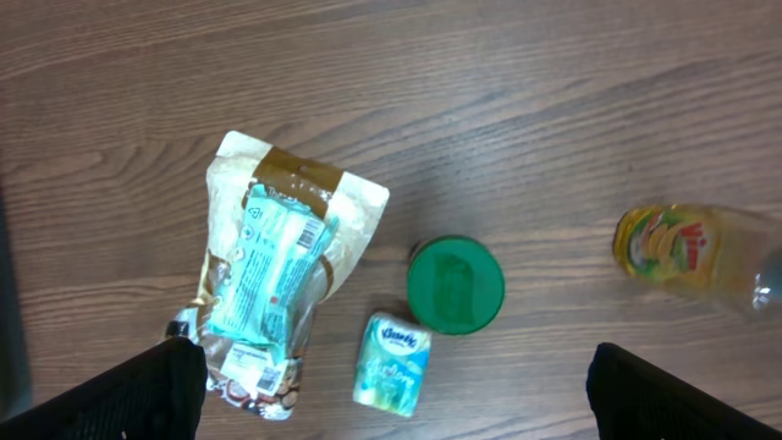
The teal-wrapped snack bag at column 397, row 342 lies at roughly 33 centimetres from the camera.
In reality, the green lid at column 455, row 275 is 6 centimetres wide.
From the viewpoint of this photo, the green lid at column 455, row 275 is 26 centimetres away.
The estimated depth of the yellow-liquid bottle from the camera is 23 centimetres.
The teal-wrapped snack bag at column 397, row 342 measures 5 centimetres across.
